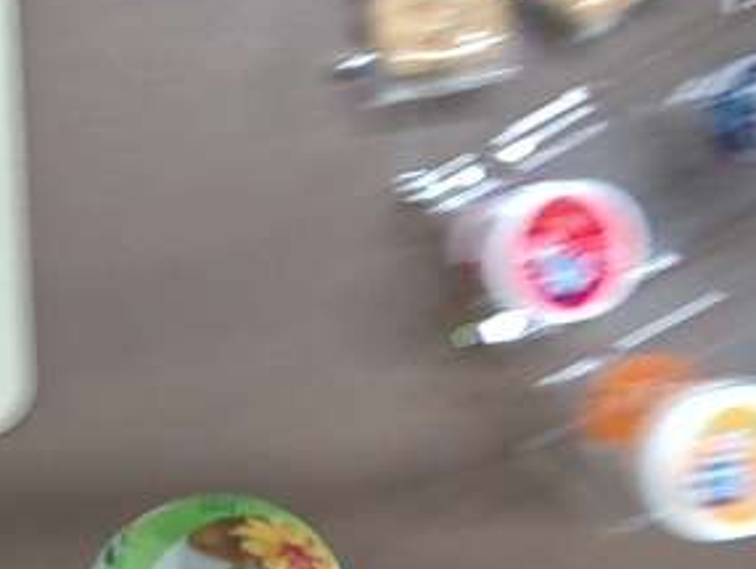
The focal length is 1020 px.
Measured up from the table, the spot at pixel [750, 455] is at 23.4 centimeters.
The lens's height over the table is 55.6 centimeters.
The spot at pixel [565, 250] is 17.1 centimeters above the table.
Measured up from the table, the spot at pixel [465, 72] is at 5.5 centimeters.
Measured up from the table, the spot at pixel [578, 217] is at 17.1 centimeters.
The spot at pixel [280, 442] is 0.0 centimeters above the table.
